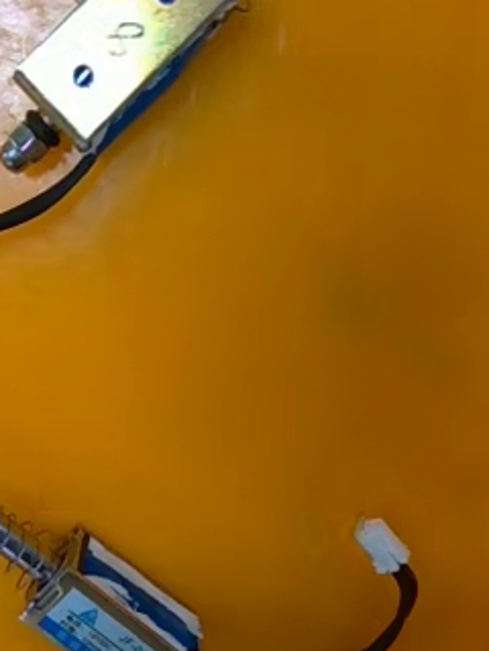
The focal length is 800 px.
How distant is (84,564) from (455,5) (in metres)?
0.10

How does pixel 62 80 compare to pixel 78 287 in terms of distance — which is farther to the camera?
pixel 78 287

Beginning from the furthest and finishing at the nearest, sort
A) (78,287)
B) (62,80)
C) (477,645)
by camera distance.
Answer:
(477,645)
(78,287)
(62,80)

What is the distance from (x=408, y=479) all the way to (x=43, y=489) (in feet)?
0.21

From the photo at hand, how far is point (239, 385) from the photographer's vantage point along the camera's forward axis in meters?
0.14

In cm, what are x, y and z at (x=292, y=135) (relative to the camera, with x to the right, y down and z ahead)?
(0.7, -2.9, 13.0)

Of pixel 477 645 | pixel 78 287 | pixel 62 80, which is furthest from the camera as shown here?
pixel 477 645

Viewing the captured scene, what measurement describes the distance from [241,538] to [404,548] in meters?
0.03

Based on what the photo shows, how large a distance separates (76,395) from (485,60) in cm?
8.4

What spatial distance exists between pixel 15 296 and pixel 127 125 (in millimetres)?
33

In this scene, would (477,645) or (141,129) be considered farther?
(477,645)

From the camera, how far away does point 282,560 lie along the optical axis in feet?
0.48

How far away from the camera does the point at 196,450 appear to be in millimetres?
139

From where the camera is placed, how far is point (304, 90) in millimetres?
128

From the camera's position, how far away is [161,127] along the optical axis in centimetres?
12.7

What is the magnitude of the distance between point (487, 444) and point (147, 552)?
64mm

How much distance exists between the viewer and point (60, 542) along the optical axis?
0.457ft

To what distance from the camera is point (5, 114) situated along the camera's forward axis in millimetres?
124

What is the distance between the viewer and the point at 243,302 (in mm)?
134

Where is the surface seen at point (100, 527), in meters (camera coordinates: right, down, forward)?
(-0.026, 0.037, 0.140)

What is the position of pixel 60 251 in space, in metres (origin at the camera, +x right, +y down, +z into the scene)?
(-0.030, -0.012, 0.129)

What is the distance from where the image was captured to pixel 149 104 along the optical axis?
0.12 metres
